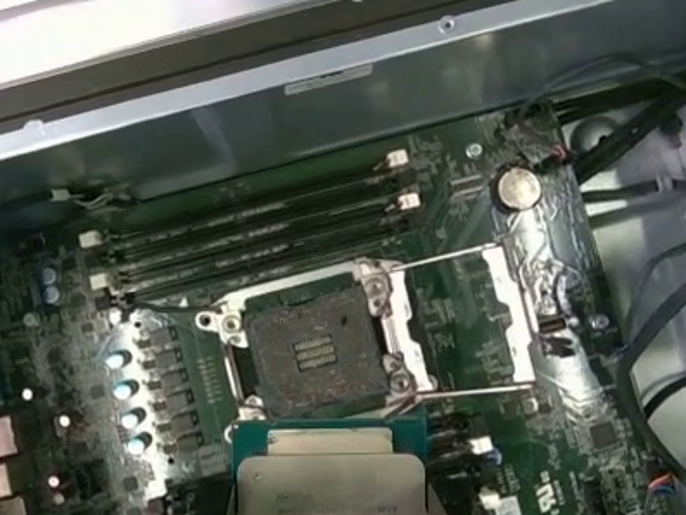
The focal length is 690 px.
Report the depth value at the socket near (306, 339). 324mm
From the camera's point of view, is the point at (496, 185) more than 140mm away? Yes
What distance is the point at (18, 311) from the camera at? 320mm
How far away does the point at (536, 97) sit from the point where this was shot? 325mm
Which is at less depth: the point at (35, 450) or the point at (517, 50)? The point at (517, 50)
Need depth of the point at (578, 211) from the camera. 339mm
